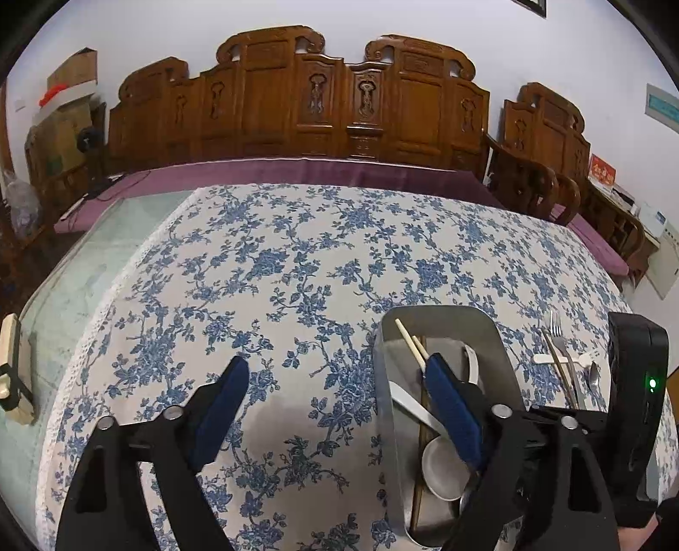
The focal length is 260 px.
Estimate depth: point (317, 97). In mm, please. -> approximately 982 millimeters
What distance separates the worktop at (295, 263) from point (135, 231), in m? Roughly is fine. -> approximately 0.37 meters
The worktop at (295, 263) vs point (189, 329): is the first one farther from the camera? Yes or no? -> yes
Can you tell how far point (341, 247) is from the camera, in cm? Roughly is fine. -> approximately 39 centimeters
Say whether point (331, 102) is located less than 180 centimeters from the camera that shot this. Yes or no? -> yes
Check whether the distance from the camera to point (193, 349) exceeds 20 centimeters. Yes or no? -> yes
